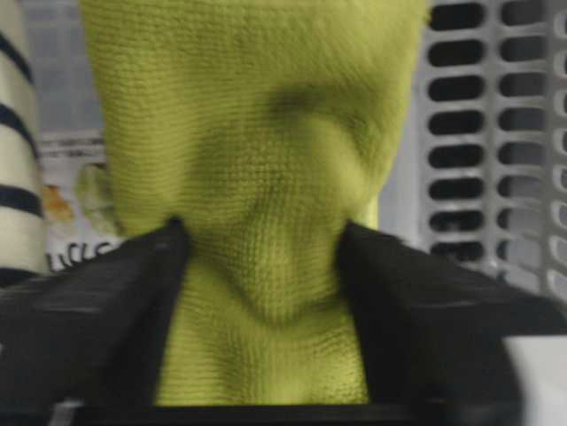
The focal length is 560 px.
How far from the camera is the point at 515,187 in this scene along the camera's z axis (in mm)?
214

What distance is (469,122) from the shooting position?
8.25 inches

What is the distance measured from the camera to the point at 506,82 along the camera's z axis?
0.206 meters

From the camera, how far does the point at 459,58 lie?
8.07 inches

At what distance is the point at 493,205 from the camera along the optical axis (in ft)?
0.701

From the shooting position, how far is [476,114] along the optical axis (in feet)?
0.686
